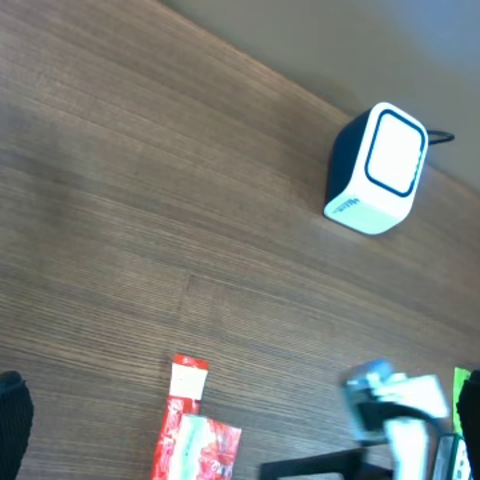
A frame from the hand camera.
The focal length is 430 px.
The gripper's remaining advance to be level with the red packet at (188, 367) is 8 inches.
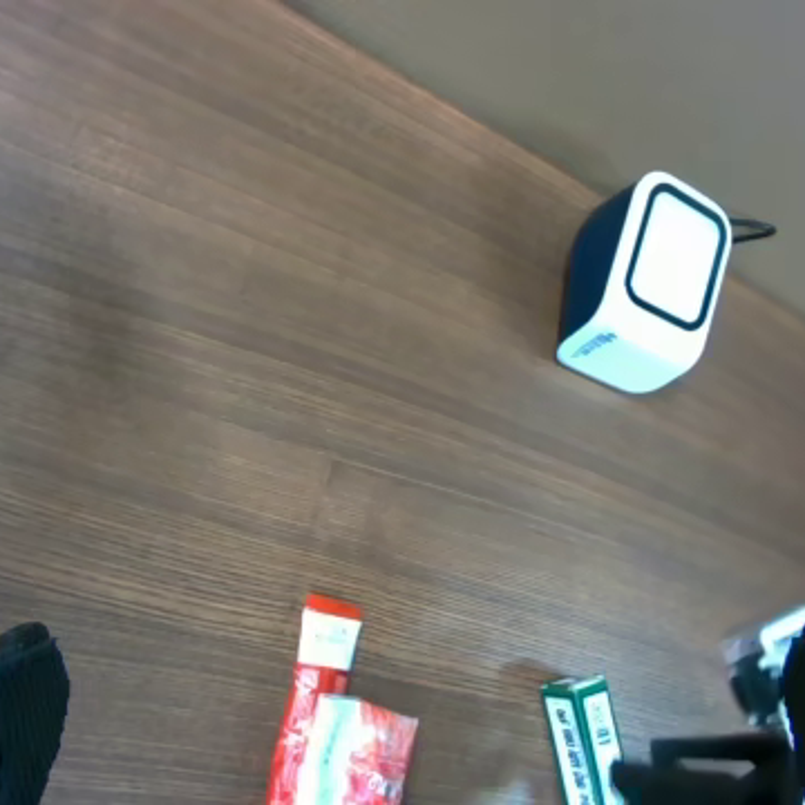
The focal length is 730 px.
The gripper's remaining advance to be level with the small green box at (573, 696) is 9 inches.
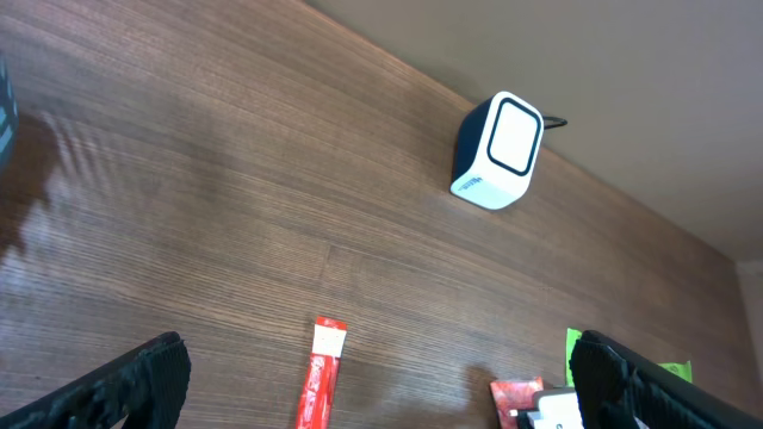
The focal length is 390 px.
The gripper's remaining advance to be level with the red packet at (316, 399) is 7 inches.
